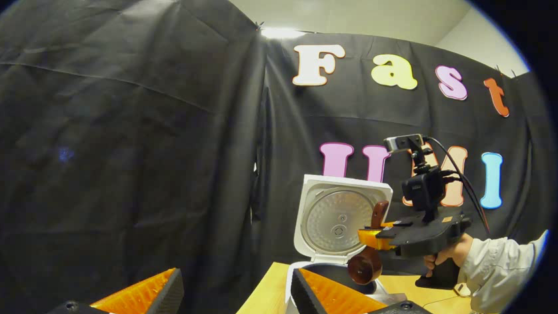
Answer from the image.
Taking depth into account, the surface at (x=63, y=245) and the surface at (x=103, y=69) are forty-eight centimetres apart.
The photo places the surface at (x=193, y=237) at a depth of sixty-six centimetres.
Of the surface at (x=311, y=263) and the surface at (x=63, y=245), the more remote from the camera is the surface at (x=311, y=263).
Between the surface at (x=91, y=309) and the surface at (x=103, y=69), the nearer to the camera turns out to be the surface at (x=91, y=309).
